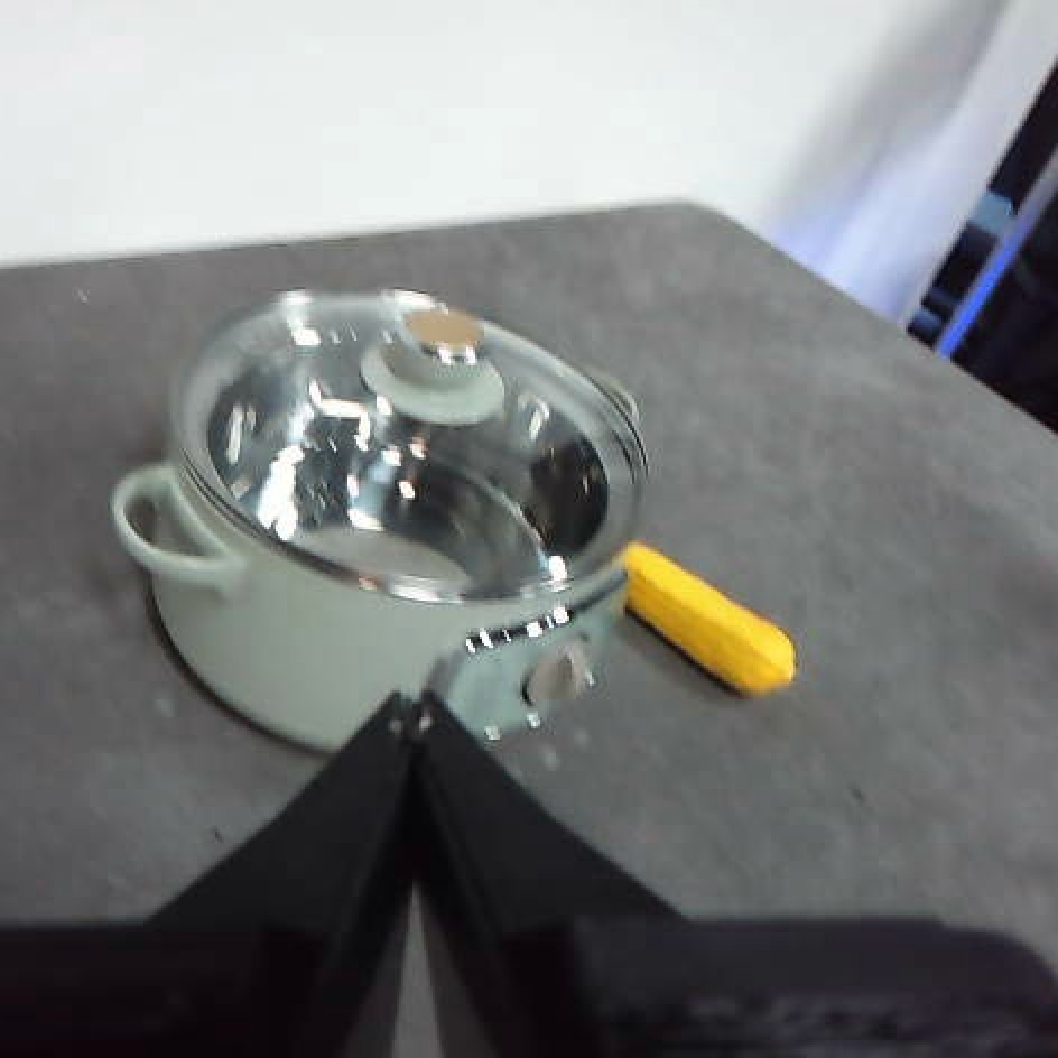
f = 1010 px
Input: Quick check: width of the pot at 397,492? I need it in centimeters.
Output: I'd put it at 22.3 cm.
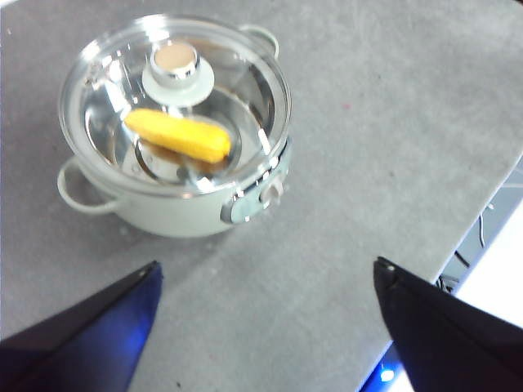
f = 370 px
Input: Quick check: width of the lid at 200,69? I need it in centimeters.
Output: I'd put it at 24.0 cm.
